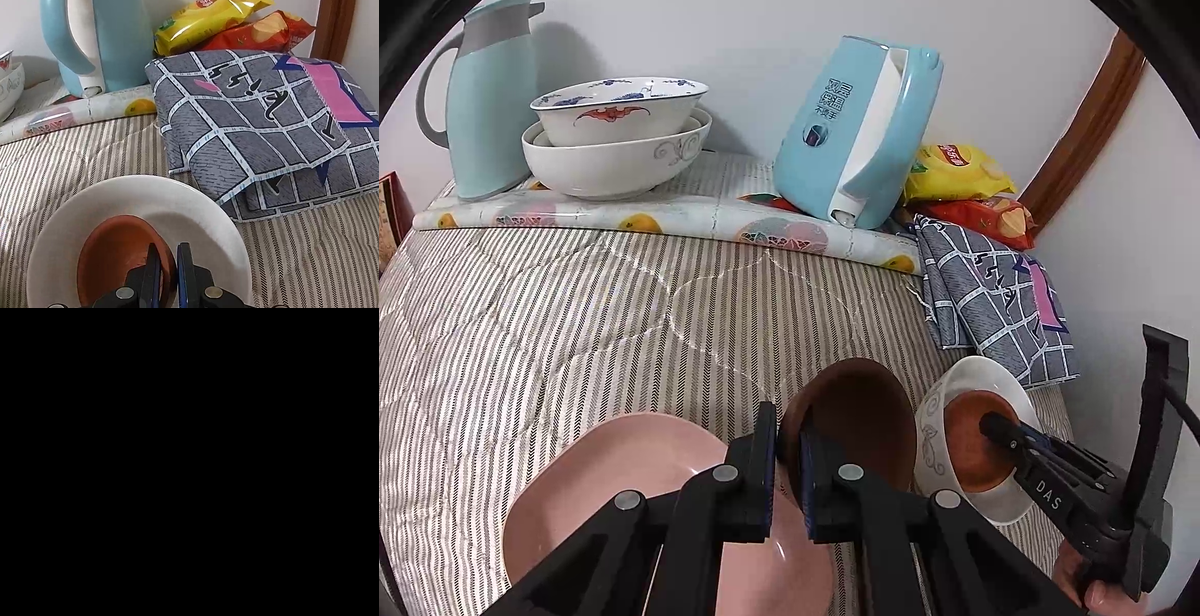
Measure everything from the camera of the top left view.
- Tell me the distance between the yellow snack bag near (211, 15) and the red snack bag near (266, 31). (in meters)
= 0.087
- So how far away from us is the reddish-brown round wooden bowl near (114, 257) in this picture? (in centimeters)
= 11.4
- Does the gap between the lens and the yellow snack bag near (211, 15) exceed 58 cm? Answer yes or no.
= No.
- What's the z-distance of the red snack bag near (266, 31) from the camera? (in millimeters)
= 219
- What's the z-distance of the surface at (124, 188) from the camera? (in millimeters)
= 129
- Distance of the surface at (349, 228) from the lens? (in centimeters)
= 16.5
